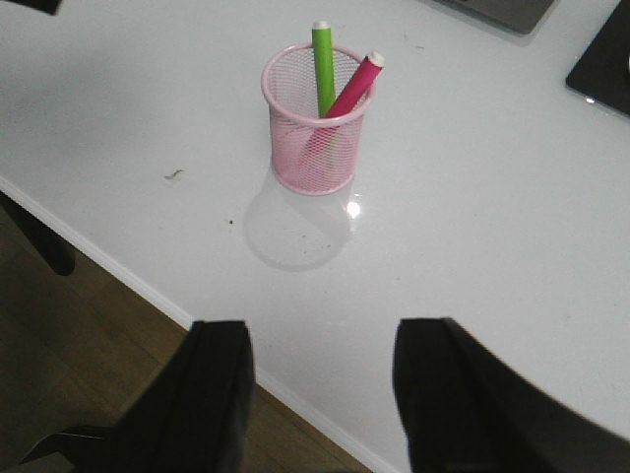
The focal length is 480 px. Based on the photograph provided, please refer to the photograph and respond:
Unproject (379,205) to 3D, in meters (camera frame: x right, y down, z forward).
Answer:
(0.062, -0.018, 0.441)

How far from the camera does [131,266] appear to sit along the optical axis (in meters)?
0.401

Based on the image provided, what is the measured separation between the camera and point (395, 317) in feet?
1.270

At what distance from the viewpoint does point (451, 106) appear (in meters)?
0.507

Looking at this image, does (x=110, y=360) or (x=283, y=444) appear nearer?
(x=283, y=444)

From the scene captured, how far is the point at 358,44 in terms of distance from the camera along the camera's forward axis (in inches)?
21.69

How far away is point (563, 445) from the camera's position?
0.071 metres

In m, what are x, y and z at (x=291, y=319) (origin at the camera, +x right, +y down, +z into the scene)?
(-0.016, 0.075, 0.383)

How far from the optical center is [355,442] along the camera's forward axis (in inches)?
13.34

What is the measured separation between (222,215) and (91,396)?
0.850 m

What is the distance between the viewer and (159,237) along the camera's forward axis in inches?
16.35

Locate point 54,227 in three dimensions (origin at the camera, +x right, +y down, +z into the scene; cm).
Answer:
(-22.0, 0.2, 41.8)

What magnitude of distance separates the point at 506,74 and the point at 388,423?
39.2 cm

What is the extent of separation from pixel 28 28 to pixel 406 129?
16.98 inches

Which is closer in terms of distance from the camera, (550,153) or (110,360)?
(550,153)

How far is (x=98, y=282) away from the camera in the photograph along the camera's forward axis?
3.956ft

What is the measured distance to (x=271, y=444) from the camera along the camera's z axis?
1015mm

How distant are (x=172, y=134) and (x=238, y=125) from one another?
2.53 inches

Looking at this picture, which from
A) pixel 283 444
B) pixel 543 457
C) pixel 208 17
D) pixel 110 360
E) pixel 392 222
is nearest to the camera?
pixel 543 457

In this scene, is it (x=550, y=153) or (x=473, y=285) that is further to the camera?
(x=550, y=153)

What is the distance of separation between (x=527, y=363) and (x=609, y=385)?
6.1 centimetres

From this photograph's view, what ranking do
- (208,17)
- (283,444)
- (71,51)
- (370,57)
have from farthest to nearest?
(283,444) > (208,17) > (71,51) > (370,57)

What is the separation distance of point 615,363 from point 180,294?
1.124 ft
